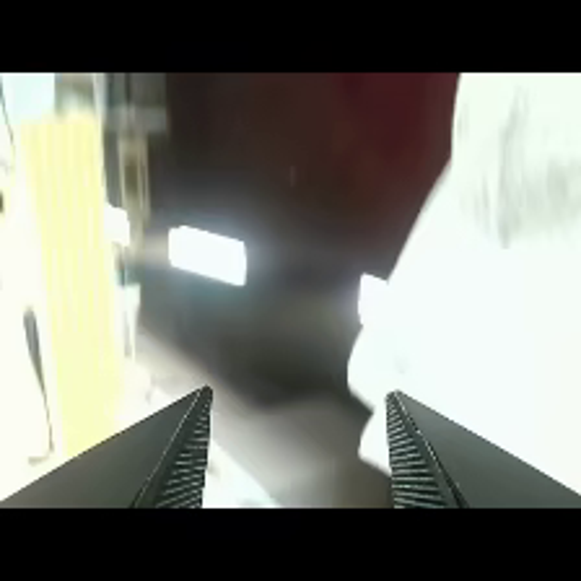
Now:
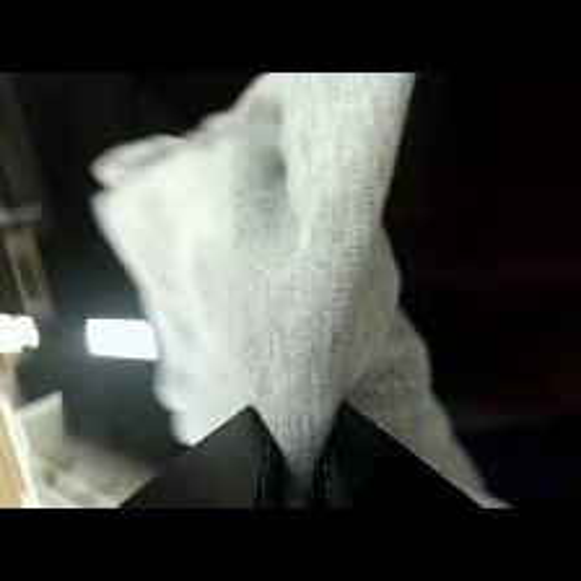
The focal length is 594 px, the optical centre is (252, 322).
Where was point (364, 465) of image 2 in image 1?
on the gripper
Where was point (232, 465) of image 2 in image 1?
on the gripper
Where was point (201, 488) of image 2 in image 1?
on the gripper
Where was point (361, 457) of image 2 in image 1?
on the gripper
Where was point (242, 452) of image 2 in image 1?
on the gripper
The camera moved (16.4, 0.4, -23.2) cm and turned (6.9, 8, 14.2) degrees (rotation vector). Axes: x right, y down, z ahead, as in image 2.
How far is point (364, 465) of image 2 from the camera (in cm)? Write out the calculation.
In image 1: it moves with the camera, so can't triangulate
Estimated depth ≈ 11.8 cm
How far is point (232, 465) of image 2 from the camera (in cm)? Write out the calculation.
In image 1: it moves with the camera, so can't triangulate
Estimated depth ≈ 11.8 cm
